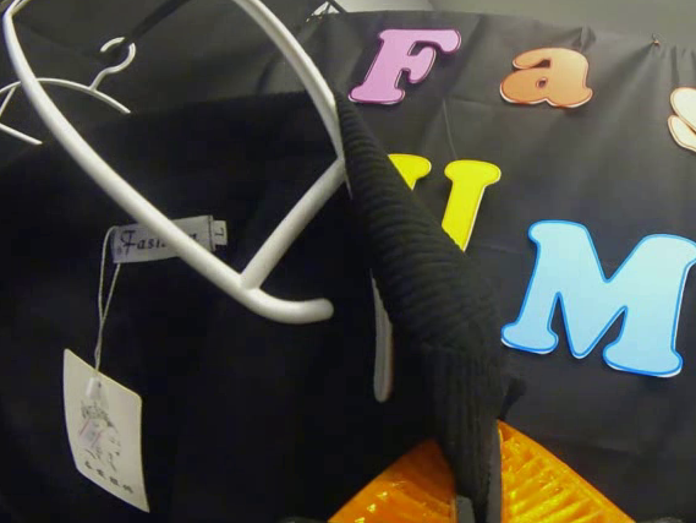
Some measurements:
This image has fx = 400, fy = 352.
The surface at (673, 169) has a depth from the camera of 568 millimetres.
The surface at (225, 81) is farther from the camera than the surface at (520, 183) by 304 millimetres.
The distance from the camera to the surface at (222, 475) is 163 millimetres.
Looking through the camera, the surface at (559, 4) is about 1546 millimetres away.
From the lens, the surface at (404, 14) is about 1004 millimetres away.
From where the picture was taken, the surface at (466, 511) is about 78 millimetres away.
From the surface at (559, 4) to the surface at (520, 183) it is 1854 millimetres.
